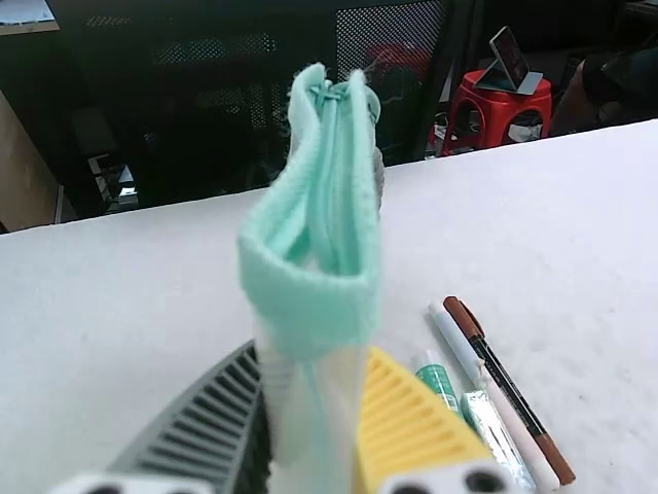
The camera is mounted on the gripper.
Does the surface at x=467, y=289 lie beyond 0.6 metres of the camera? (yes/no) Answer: No
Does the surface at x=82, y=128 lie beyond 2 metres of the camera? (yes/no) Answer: No
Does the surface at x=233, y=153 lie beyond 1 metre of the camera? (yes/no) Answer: No
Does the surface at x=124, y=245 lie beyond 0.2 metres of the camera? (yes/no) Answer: Yes
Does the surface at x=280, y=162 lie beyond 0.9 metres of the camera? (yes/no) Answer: No
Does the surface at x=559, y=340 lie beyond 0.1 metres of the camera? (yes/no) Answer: Yes
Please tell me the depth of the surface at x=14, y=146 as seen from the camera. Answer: It's roughly 1.092 metres from the lens.
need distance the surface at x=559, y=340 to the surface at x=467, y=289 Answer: approx 0.073 metres
